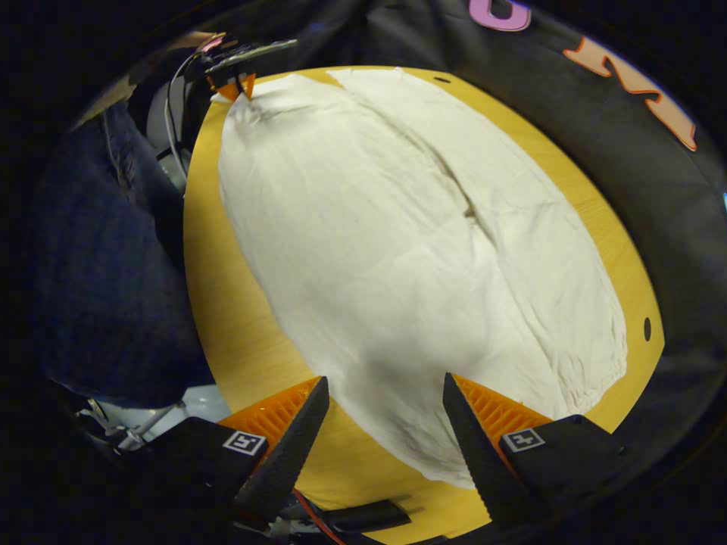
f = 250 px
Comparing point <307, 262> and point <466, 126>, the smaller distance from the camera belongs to point <307, 262>.
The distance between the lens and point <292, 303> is 23.8 cm.
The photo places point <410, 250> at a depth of 24.7 cm.
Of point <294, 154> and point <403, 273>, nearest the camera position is point <403, 273>.
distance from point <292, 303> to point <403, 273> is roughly 11.6 cm
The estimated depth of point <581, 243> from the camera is 23.6 cm.
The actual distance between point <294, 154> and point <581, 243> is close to 43.4 cm.
